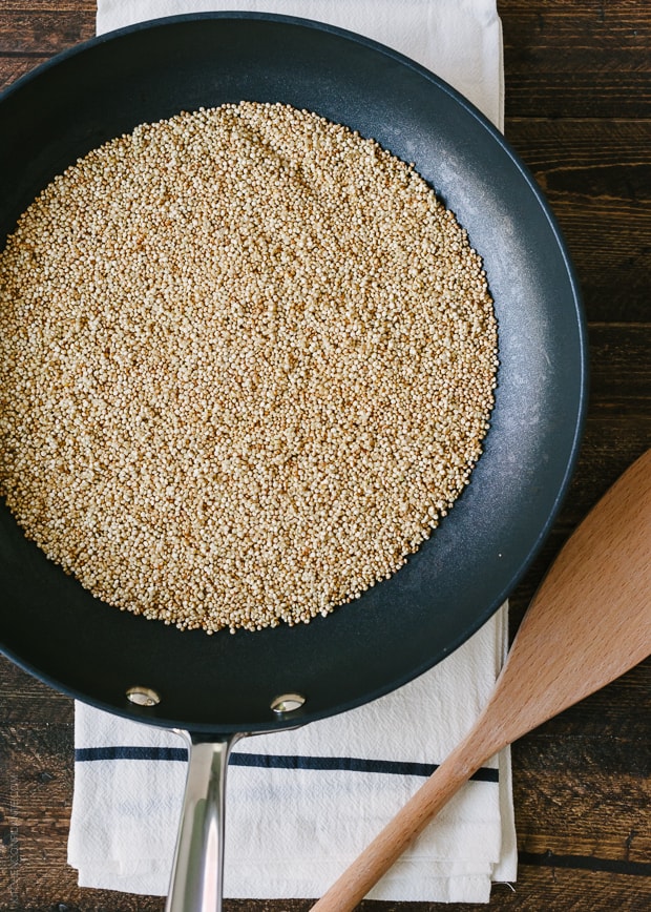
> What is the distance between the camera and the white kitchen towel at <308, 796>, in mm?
roughly 511 millimeters
